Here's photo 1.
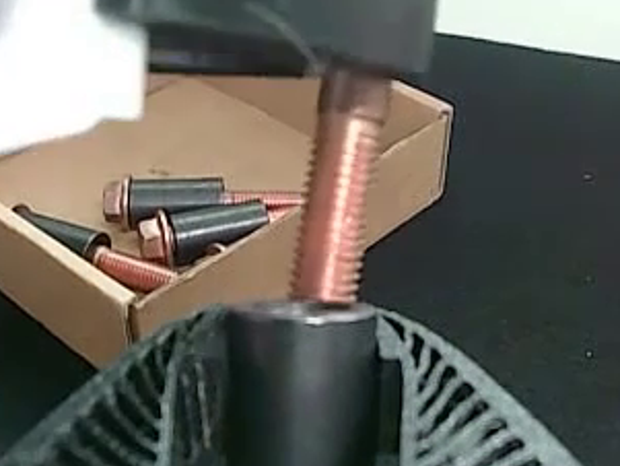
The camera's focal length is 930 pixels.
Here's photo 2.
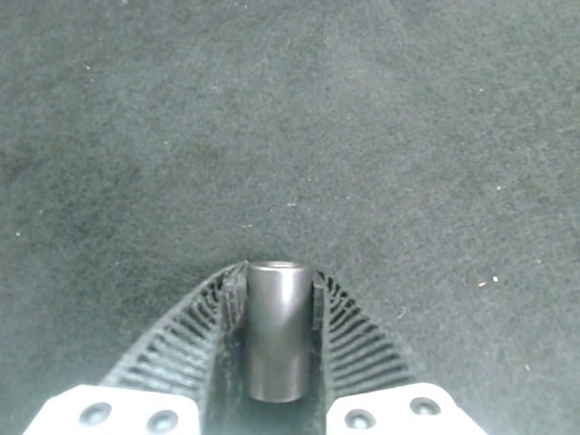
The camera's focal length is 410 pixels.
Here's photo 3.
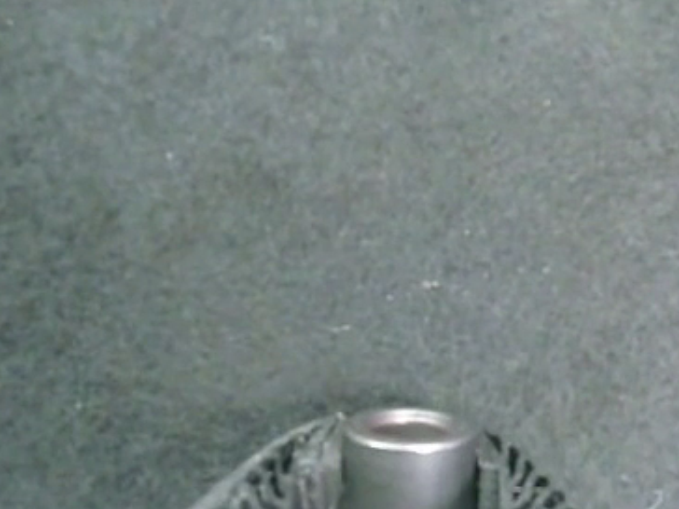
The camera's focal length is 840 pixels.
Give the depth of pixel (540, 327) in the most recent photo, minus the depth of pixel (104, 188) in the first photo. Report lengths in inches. -10.1 inches
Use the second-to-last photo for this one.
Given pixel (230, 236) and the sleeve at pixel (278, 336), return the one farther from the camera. Pixel (230, 236)
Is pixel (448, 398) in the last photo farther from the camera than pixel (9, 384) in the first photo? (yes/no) No
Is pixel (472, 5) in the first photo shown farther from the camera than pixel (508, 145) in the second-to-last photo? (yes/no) Yes
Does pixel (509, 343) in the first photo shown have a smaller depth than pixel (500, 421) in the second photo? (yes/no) No
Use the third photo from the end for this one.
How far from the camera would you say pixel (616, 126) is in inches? 17.5 inches
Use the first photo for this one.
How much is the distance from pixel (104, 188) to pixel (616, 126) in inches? 9.5 inches
